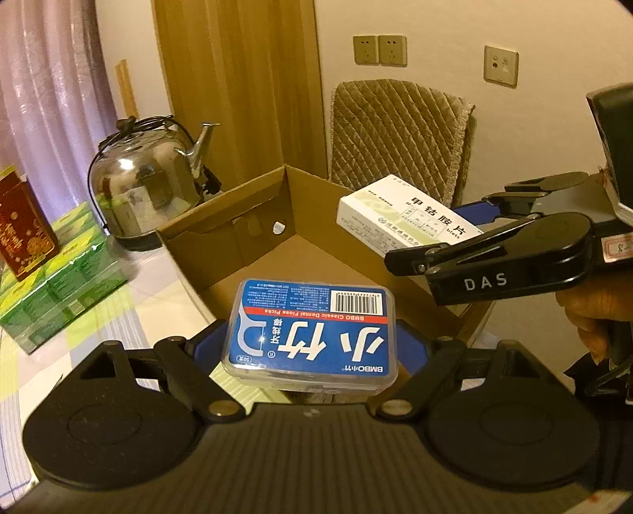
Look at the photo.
**Question:** Estimate the true distance between the green shrink-wrapped pack @ [59, 272] and the steel kettle @ [146, 185]. I need it in millimeters. A rough figure will do.
**Answer:** 227 mm

**Question:** Can you see whether the padded chair @ [400, 130] or the blue dental floss pick box @ [311, 328] is farther from the camera?
**Answer:** The padded chair

**Question:** I want the one farther from the camera, the open cardboard box @ [253, 221] or the medicine box @ [400, 215].
**Answer:** The open cardboard box

**Question:** Depth of the steel kettle @ [146, 185] from the viewer in millimeters? A rough figure will do.
**Answer:** 478 mm

